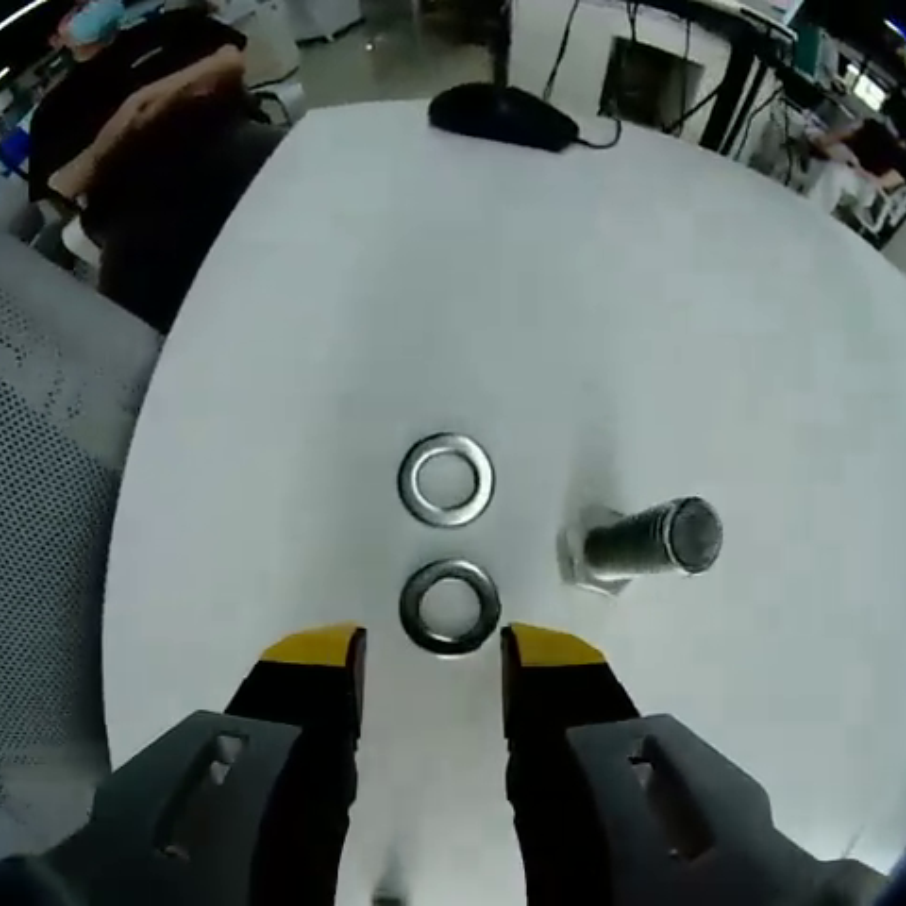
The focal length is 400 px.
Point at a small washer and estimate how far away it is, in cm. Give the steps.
Position in the image: (442, 444)
Endpoints: (399, 481), (493, 481)
Size in the image = 493 - 399 = 94 px
Physical size ≈ 3.6 cm
Depth = focal length * physical size / size in the image = 400 * 3.6 / 94 = 15.3 cm
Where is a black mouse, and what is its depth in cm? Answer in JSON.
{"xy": [486, 112], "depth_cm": 20.1}
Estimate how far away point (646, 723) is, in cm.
5.3
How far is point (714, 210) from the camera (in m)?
0.192
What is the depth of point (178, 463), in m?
0.164
